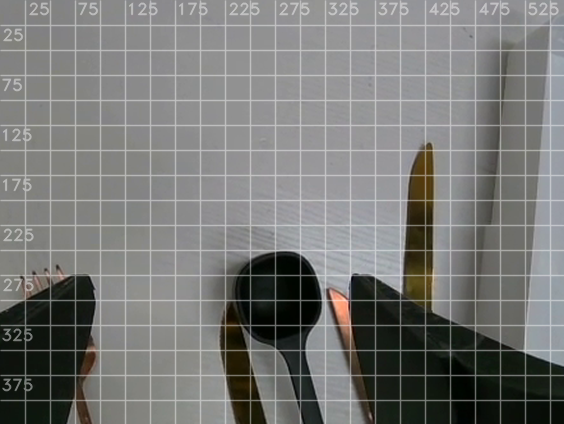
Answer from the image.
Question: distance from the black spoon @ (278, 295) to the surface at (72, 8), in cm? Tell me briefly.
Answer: The distance is about 20.3 centimetres.

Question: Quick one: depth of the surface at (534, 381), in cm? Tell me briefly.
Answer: It's roughly 7.0 centimetres from the lens.

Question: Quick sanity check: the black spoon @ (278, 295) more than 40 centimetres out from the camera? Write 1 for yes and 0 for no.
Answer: 0

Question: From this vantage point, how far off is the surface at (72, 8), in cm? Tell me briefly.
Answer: I'd say 28.3 centimetres.

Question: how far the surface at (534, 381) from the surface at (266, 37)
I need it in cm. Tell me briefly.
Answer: That's roughly 27.9 centimetres.

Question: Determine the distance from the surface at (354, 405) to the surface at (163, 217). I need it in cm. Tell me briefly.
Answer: ~15.1 centimetres

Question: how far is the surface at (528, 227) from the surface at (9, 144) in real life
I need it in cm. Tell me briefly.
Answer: Approximately 29.1 centimetres.

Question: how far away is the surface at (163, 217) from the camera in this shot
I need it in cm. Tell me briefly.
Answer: Its depth is about 27.4 centimetres.

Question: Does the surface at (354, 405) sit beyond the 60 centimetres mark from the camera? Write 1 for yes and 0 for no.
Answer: 0

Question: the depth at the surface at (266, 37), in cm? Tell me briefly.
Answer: Somewhere near 31.3 centimetres.

